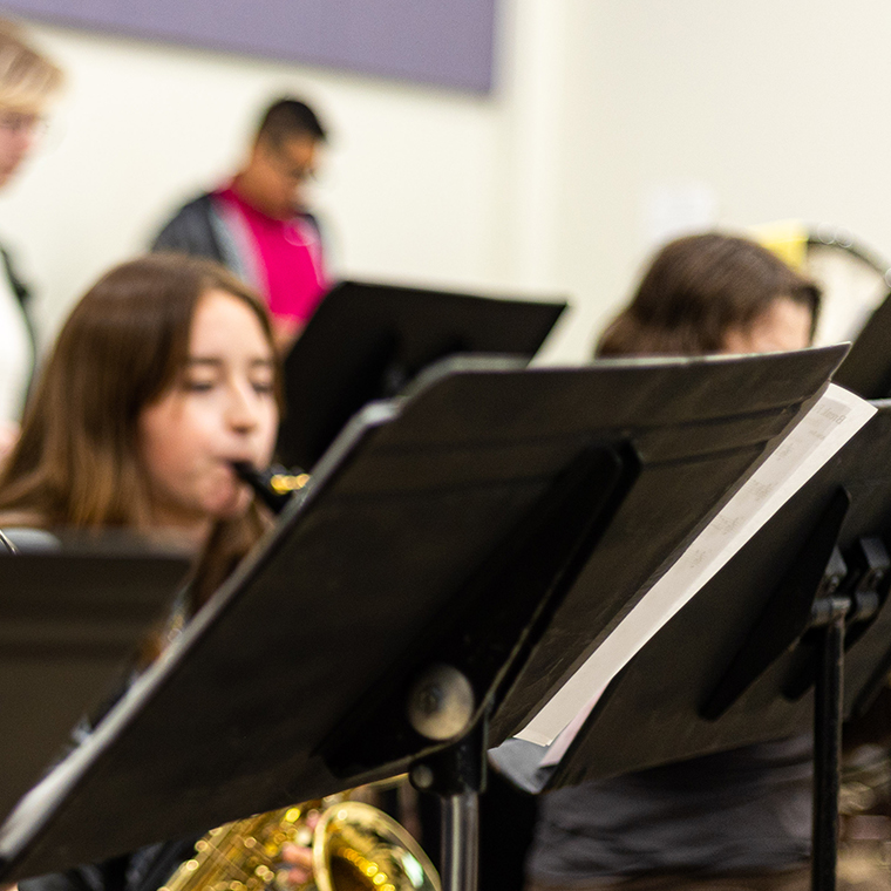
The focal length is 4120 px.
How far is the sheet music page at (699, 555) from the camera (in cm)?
239.1
